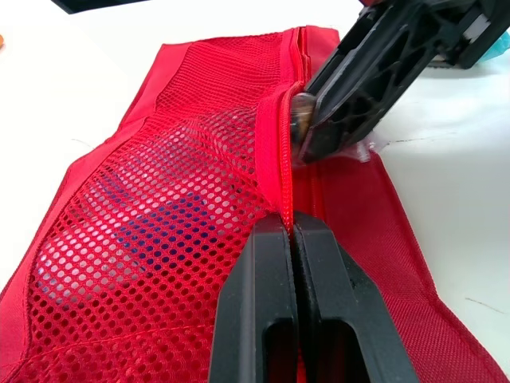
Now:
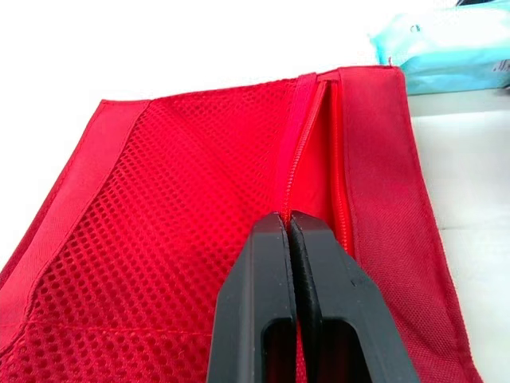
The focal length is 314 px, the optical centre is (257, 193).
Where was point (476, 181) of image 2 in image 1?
[445, 88]
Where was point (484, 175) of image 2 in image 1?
[450, 86]
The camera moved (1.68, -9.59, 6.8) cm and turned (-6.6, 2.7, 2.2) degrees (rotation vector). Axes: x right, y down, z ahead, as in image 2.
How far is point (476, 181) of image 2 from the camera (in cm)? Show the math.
Same point in image 1: (445, 88)
Lens distortion: small
Without the rotation = (445, 88) rotated by (6.6, -2.7, -2.2) degrees = (429, 42)
Shift in y = 42 - 181 = -139 px
Pixels from centre = 42 - 193 = -151 px
Depth = (focal length · move down - pixels from centre · move ahead) / shift = (314 · (-9.59) - (-151) · 6.8) / (-139) = (-3011.26 - (-1026.8)) / (-139) = -1984.46 / (-139) = 14.3 cm
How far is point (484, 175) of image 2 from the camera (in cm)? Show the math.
Same point in image 1: (450, 86)
Lens distortion: small
Without the rotation = (450, 86) rotated by (6.6, -2.7, -2.2) degrees = (434, 40)
Shift in y = 40 - 175 = -135 px
Pixels from centre = 40 - 193 = -153 px
Depth = (focal length · move down - pixels from centre · move ahead) / shift = (314 · (-9.59) - (-153) · 6.8) / (-135) = (-3011.26 - (-1040.4)) / (-135) = -1970.86 / (-135) = 14.6 cm
